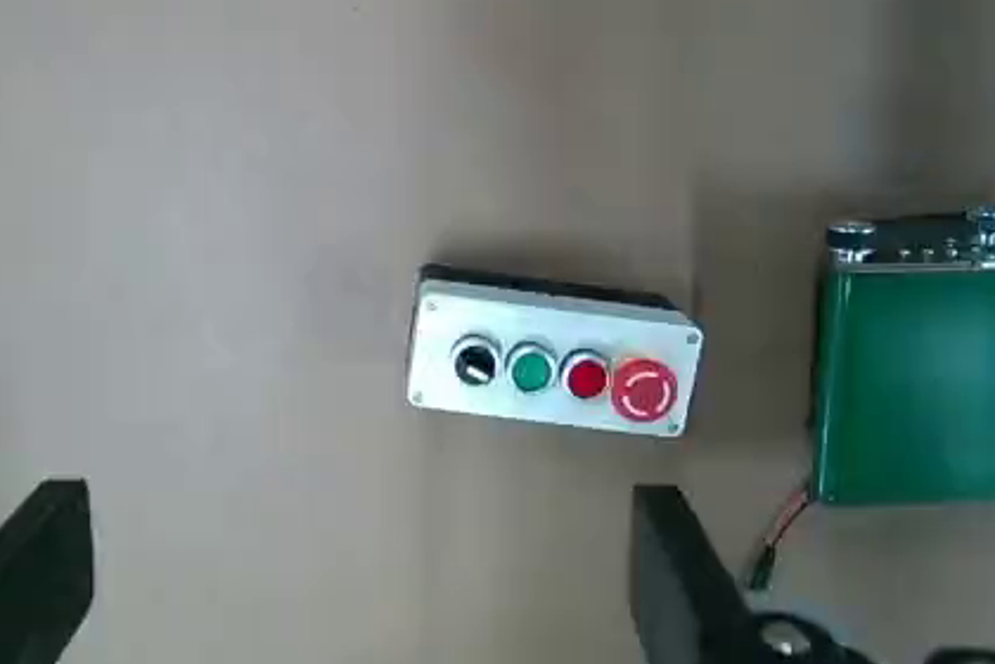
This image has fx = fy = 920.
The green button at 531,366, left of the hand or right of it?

Right.

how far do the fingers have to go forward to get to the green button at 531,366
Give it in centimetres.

37.6 centimetres.

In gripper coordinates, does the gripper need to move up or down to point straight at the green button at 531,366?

Down.

